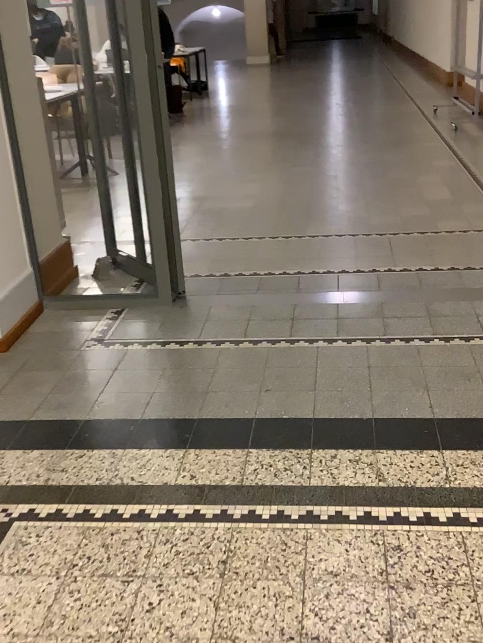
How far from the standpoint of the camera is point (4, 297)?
11.4 ft

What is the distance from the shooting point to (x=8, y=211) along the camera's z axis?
3.54 metres

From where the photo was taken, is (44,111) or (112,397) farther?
(44,111)

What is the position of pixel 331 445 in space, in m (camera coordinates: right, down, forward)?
(0.29, 0.39, 2.52)

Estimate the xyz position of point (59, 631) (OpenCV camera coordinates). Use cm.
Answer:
(-41, 71, 184)

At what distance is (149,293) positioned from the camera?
3.91 metres

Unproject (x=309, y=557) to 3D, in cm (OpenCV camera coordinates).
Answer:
(17, 60, 204)

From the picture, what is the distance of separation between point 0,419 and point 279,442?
40.1 inches

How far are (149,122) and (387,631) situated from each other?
2.54 metres

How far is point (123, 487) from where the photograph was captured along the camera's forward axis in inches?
94.0

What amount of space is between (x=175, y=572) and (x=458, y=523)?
0.75 metres

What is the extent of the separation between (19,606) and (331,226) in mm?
3309

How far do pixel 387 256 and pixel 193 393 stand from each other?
5.84 ft

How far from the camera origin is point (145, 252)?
405 cm

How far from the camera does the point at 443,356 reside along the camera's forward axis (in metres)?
3.08

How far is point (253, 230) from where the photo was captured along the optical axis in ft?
15.8

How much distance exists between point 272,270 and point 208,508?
2.10m

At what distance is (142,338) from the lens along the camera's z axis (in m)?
3.44

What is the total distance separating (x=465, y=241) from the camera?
4410 millimetres
